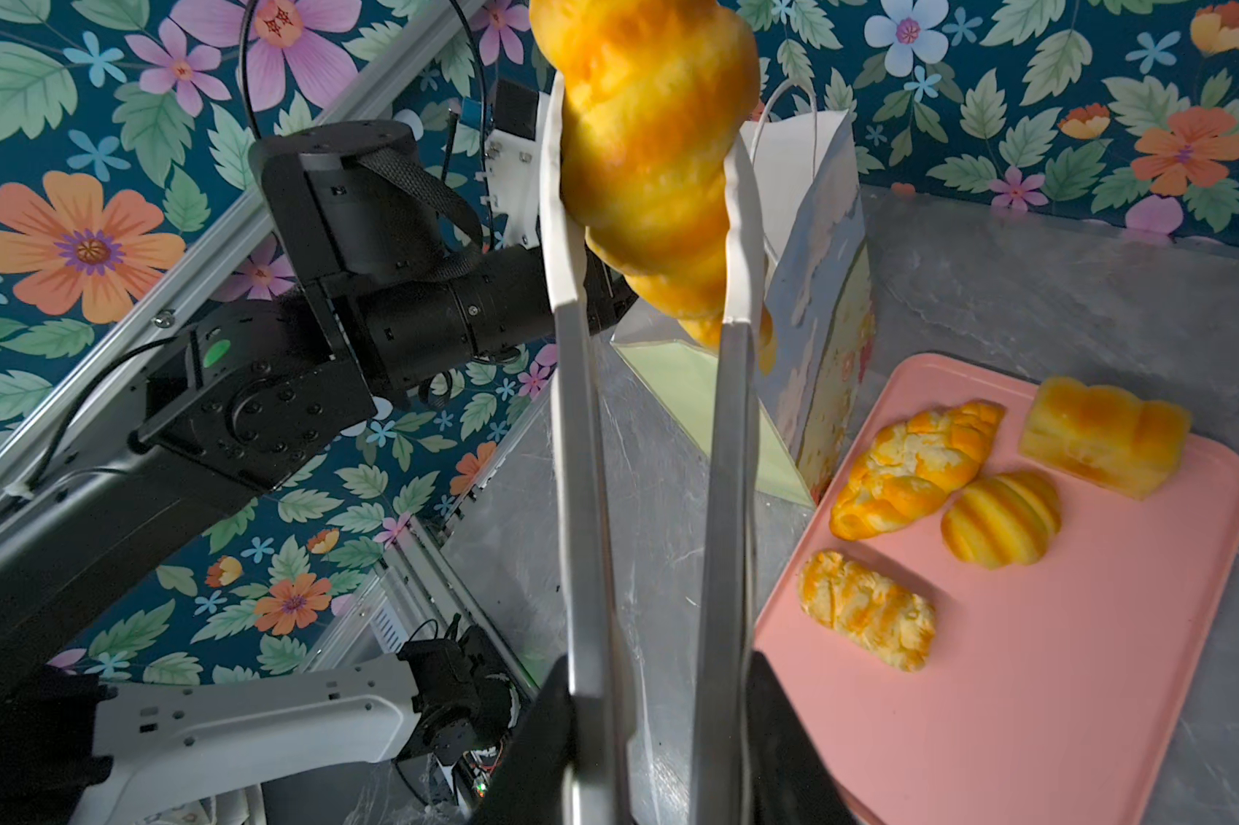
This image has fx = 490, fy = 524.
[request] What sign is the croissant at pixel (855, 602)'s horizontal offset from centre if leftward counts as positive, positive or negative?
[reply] negative
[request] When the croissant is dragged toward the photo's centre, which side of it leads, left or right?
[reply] left
